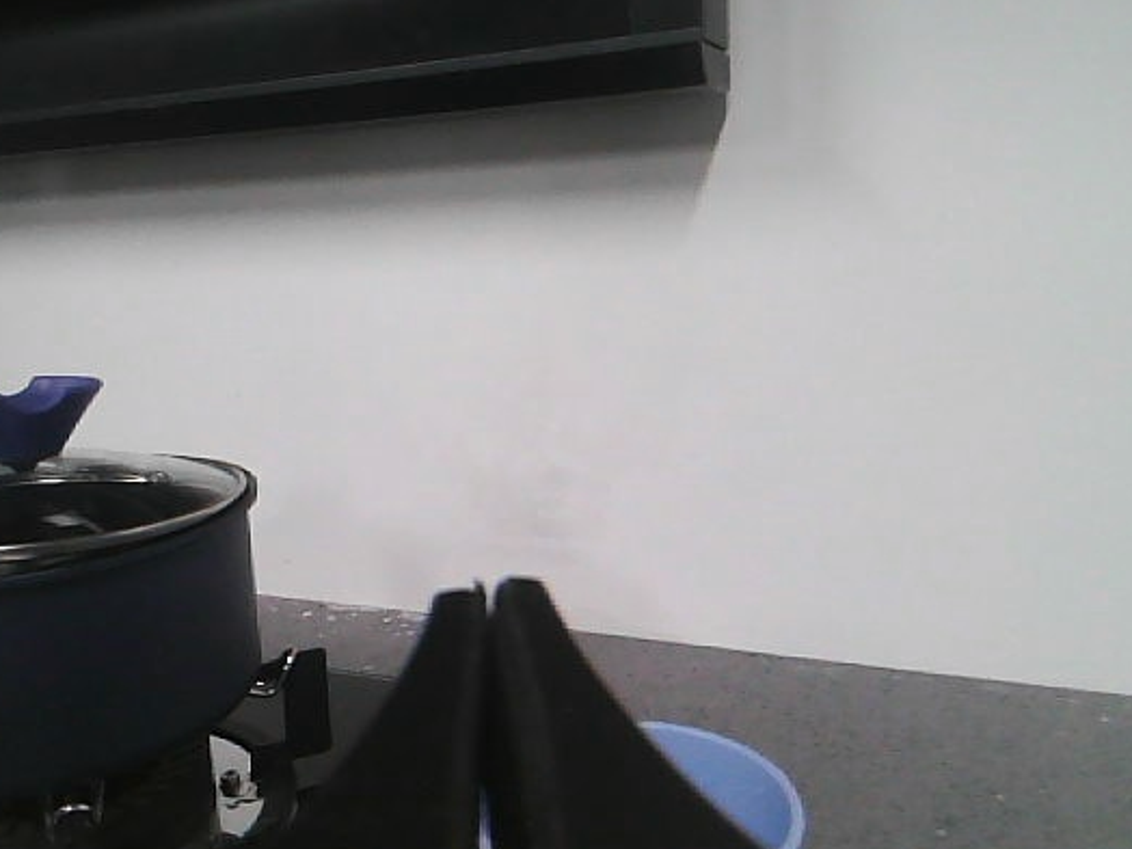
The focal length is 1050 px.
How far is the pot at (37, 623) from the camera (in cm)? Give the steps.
Real size ≈ 14.5 cm
Edges: (19, 394), (30, 794)
Size in pixels = sqrt((30 - 19)^2 + (794 - 394)^2) = 400 px
Distance = focal length * real size / size in pixels = 1050 * 14.5 / 400 = 38.1 cm
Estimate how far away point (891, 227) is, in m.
0.523
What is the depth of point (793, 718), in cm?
51.6
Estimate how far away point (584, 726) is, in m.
0.083
